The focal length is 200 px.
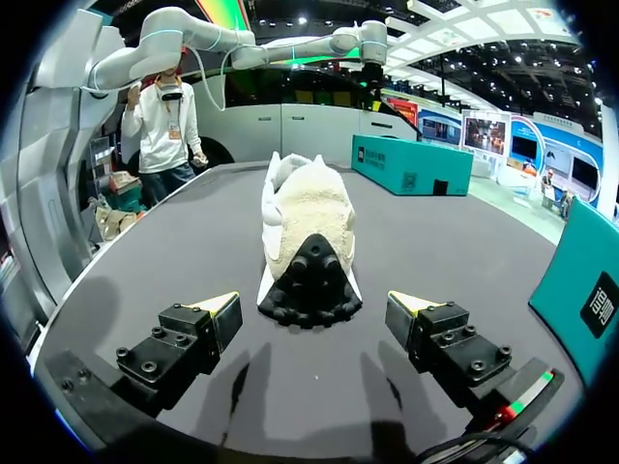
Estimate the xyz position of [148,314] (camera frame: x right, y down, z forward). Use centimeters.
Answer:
(-16.6, 9.3, 14.0)

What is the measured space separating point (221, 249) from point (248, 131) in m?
2.483

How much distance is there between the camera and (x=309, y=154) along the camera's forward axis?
2.576 metres

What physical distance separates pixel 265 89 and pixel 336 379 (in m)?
2.869

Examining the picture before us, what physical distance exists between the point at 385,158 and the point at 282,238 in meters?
0.485

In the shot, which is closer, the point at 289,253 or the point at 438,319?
the point at 438,319

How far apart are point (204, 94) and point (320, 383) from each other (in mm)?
3012

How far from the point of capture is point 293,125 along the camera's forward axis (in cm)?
238.7

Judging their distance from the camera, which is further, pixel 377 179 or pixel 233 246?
pixel 377 179

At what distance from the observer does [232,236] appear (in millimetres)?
294

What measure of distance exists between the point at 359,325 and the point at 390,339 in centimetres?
3.0

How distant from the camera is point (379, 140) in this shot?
0.541 metres

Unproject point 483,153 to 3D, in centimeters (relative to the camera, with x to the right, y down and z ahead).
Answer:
(521.1, -213.1, 443.8)

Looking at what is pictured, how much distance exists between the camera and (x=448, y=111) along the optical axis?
16.240 feet

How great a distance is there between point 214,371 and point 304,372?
67mm

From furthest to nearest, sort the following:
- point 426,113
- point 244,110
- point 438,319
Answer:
point 426,113, point 244,110, point 438,319

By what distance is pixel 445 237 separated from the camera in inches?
11.45

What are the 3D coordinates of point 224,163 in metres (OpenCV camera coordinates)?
(-1.162, -0.767, 2.435)

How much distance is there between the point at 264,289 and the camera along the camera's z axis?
0.568ft

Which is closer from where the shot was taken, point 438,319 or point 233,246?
point 438,319

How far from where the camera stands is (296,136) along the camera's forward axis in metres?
2.455

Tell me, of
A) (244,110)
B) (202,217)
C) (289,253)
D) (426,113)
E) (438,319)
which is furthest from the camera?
(426,113)

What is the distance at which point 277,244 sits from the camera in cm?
13.7
